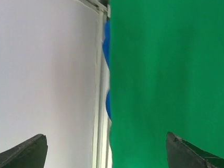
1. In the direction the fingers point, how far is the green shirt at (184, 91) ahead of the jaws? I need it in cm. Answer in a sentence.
I'd say 6.1 cm.
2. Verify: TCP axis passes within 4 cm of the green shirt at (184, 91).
no
